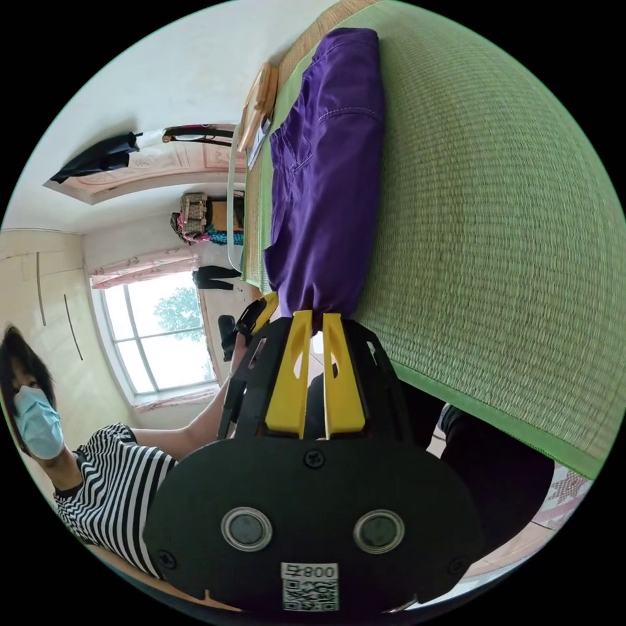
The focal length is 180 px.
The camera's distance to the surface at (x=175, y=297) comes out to 3.40 m.
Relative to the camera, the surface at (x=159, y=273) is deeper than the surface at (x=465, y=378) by 2.74 m.
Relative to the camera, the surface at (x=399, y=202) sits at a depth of 0.17 m.
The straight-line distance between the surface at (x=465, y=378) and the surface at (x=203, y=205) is 3.30 m.
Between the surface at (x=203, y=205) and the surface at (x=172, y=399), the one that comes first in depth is the surface at (x=203, y=205).
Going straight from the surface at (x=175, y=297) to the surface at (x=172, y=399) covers 2.49 m.
